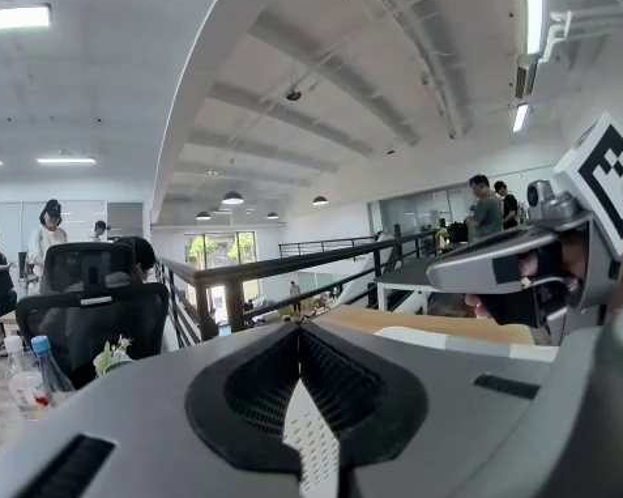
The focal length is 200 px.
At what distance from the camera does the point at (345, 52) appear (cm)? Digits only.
192.5
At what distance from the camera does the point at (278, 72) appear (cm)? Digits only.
221.3
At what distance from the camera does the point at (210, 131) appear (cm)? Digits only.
335.2
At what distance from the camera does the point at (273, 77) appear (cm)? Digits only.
231.1
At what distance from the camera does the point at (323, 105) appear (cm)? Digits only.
318.0
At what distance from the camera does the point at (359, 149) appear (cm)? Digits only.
502.8
